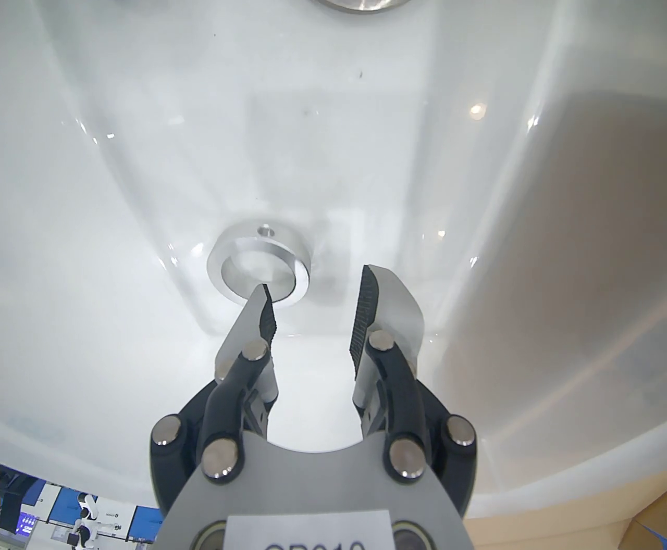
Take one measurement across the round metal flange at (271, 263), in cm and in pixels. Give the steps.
Actual size ≈ 5.4 cm
Edges: (208, 259), (310, 266)
Apparent size = √((310 - 208)² + (266 - 259)²) = 102 px
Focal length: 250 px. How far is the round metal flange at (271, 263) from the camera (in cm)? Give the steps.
Distance from the camera = focal length · actual size / apparent size = 250 · 5.4 / 102 = 13.2 cm
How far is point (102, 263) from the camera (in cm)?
14.1
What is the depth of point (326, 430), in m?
0.157
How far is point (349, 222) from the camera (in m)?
0.124
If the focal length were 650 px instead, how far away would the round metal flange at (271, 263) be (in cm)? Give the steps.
Distance from the camera = focal length · actual size / apparent size = 650 · 5.4 / 102 = 34.4 cm
